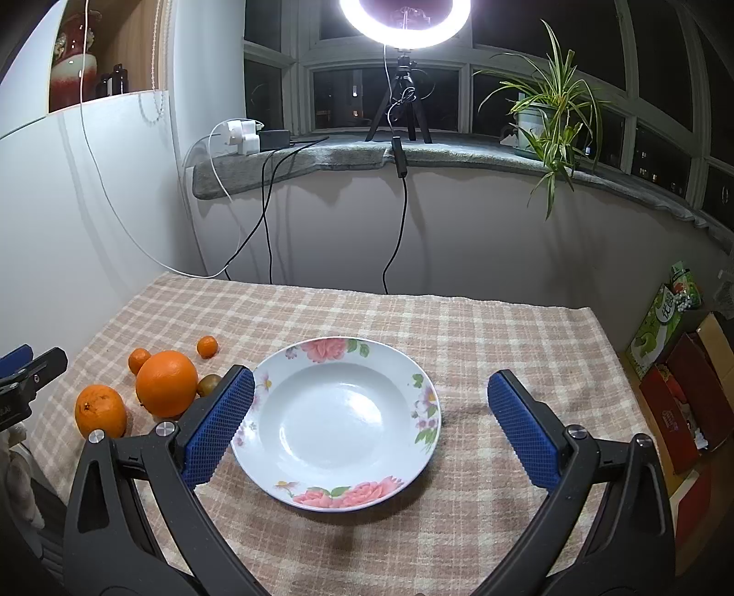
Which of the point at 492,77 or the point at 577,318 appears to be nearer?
the point at 577,318

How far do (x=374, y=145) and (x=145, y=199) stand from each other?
18.44 inches

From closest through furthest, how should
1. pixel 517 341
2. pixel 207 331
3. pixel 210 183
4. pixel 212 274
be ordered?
pixel 517 341
pixel 207 331
pixel 210 183
pixel 212 274

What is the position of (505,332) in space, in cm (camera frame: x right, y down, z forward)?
(17.8, 5.6, 33.5)

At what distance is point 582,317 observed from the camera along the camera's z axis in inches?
13.36

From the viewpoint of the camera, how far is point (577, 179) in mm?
382

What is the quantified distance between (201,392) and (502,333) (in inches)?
14.07

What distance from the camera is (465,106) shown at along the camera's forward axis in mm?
948

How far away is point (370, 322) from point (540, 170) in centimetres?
38.4

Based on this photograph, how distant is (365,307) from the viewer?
388 mm

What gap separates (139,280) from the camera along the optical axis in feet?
1.412

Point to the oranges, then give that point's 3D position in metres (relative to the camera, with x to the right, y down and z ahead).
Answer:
[166, 383], at (-0.193, 0.089, 0.208)

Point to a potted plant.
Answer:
(551,110)

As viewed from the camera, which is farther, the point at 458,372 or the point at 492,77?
the point at 492,77

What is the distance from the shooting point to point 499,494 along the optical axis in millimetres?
166

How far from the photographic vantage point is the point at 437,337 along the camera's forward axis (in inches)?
13.18

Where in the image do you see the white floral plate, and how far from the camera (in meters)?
(340, 422), 0.237 meters

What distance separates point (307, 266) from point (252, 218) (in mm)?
157

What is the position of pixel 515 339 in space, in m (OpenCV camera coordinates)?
(0.187, 0.064, 0.321)

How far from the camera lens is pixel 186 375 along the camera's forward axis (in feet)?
0.754
